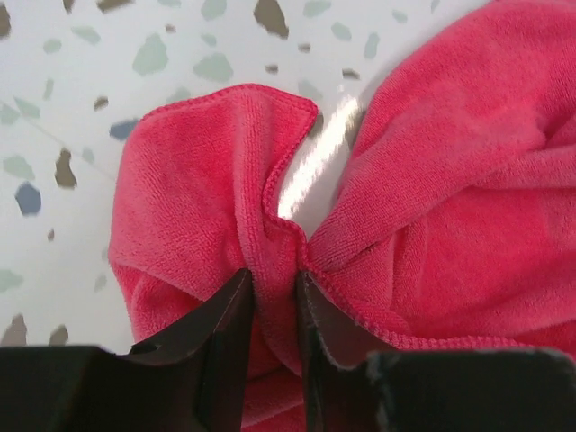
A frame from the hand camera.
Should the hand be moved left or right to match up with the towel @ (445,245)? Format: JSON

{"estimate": "right"}

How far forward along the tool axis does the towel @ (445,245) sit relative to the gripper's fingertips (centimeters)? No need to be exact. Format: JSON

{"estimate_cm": 2}

